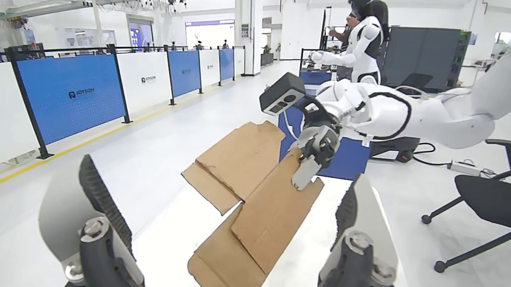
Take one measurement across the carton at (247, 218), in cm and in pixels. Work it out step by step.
Physical size ≈ 14.9 cm
Endpoints: (184, 177), (287, 244)
Size in the image = sqrt((287 - 184)^2 + (244 - 177)^2) = 123 px
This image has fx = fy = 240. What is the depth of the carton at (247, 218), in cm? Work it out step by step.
Distance = focal length * physical size / size in the image = 240 * 14.9 / 123 = 29.1 cm
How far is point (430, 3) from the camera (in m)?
5.40
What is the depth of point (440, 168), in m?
2.23
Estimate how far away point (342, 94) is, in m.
0.43
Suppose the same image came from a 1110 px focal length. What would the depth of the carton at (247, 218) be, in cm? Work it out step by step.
Distance = focal length * physical size / size in the image = 1110 * 14.9 / 123 = 134.5 cm
